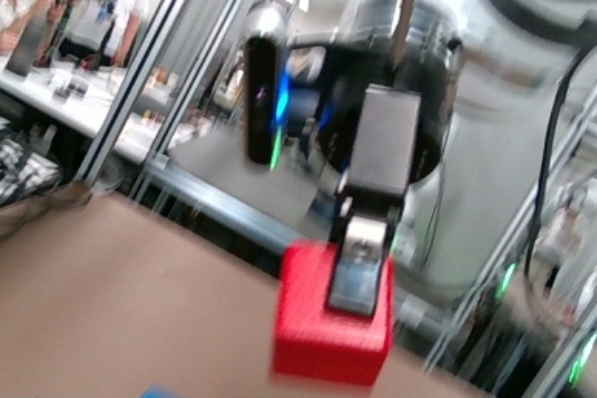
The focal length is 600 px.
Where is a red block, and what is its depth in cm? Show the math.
Location: (321, 343)
Edges: (278, 307), (390, 319)
Apparent size = √((390 - 278)² + (319 - 307)²) = 113 px
Actual size ≈ 6.0 cm
Depth = focal length · actual size / apparent size = 600 · 6.0 / 113 = 31.9 cm
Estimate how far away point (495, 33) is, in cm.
43.0
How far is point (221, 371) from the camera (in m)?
0.92
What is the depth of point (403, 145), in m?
0.35
